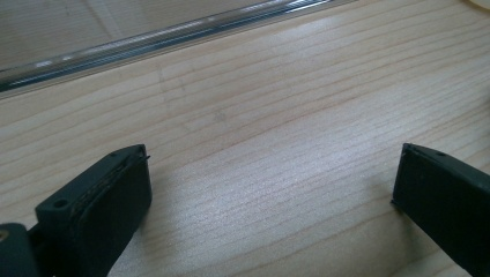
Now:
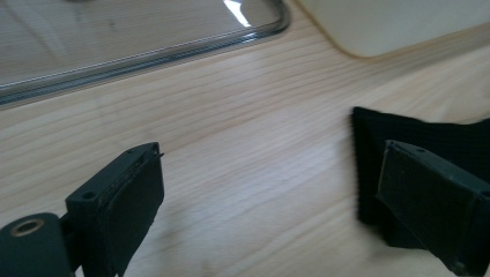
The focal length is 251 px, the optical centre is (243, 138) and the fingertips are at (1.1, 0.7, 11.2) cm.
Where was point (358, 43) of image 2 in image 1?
out of view
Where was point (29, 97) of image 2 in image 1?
[86, 68]
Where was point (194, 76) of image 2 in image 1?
[274, 43]
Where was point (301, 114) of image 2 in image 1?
[421, 93]
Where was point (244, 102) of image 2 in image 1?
[340, 76]
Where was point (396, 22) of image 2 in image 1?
out of view
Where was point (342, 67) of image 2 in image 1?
[477, 29]
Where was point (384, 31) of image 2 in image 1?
out of view
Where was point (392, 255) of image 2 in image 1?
out of view
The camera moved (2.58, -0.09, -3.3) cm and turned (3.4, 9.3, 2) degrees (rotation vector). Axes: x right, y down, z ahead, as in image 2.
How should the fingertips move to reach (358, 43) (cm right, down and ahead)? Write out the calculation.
Match in image 1: out of view, so can't triangulate
Depth ≈ 18.3 cm
Right of the camera = (x - centre x) * depth / focal length = (358 - 243) * 18.3 / 251 = 8.4 cm
Down from the camera = (y - centre y) * depth / focal length = (43 - 138) * 18.3 / 251 = -6.9 cm
Offset = (right, down, depth) - fingertips = (8.4, -6.9, 18.3) - (1.1, 0.7, 11.2) = (7.3, -7.6, 7.1) cm
Between the fingers? no
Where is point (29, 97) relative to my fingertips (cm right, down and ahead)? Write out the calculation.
Match in image 1: (86, 68)
Lens distortion: small
With the camera's turn undone = (86, 68) rotated by (-3.4, -9.3, -2) degrees = (23, 83)
Shift in y = 83 - 97 = -14 px
Pixels from centre = 83 - 138 = -55 px
Depth = (focal length * move down - pixels from centre * move ahead) / shift = (251 * (-0.09) - (-55) * (-3.3)) / (-14) = (-22.59 - 181.5) / (-14) = -204.09 / (-14) = 14.6 cm
Right of the camera ≈ -12.6 cm
Down from the camera ≈ -2.4 cm
Offset = (right, down, depth) - fingertips = (-12.6, -2.4, 14.6) - (1.1, 0.7, 11.2) = (-13.7, -3.1, 3.4) cm
Between the fingers? no
